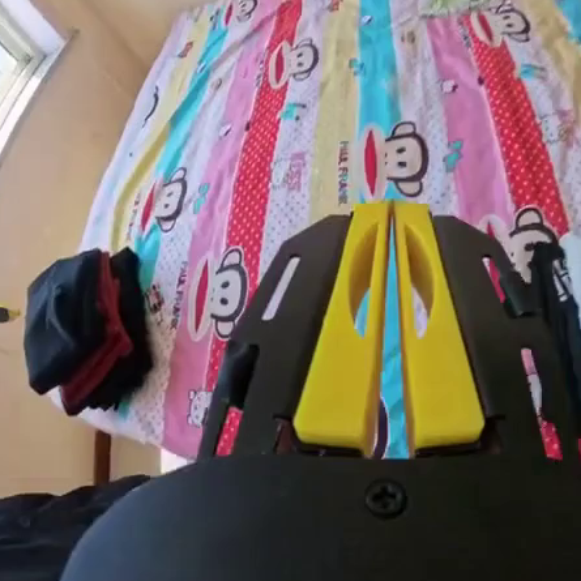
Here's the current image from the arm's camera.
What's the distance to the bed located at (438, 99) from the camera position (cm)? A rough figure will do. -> 75cm
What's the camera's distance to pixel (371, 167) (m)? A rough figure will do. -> 0.77m
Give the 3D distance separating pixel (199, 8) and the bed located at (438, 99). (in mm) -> 1303mm
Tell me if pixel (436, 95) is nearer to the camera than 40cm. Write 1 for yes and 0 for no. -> 0
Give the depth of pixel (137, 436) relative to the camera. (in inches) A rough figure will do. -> 33in
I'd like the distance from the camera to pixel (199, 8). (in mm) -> 1360mm
